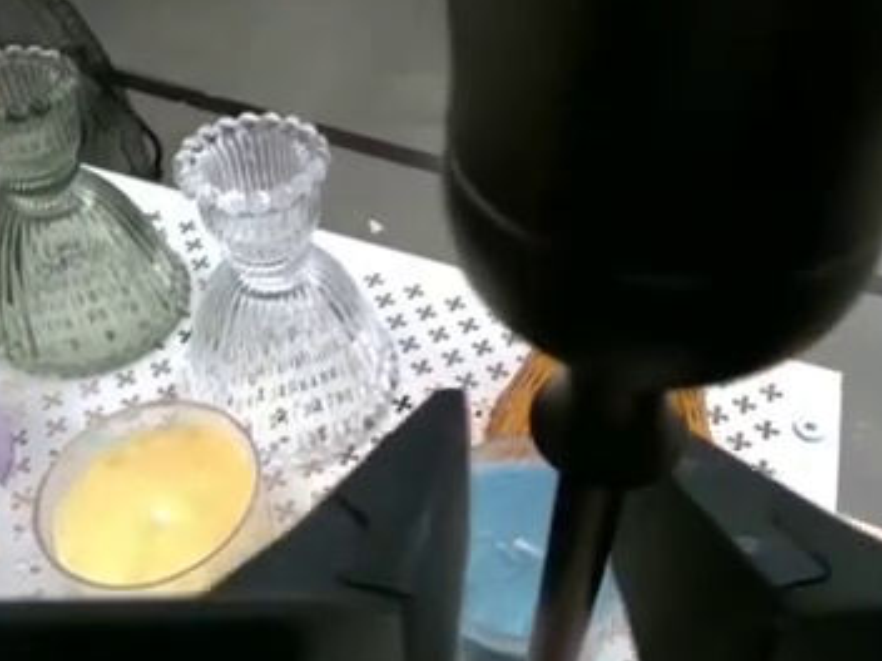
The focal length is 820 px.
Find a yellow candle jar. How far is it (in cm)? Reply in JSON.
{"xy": [154, 522], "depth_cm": 18.6}
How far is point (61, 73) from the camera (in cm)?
23.4
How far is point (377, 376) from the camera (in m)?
0.257
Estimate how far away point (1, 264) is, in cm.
25.8
